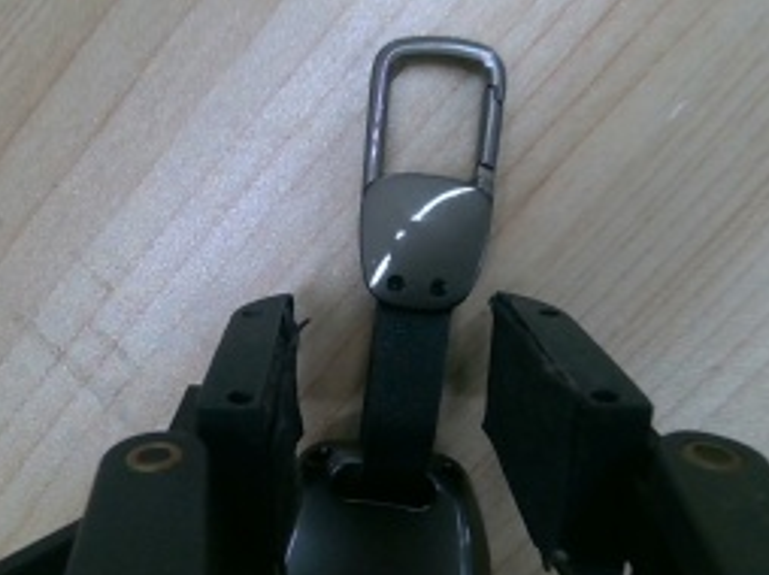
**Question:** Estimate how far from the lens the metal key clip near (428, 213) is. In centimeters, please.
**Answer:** 10.3cm

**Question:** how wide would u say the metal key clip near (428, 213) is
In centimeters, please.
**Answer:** 2.1cm

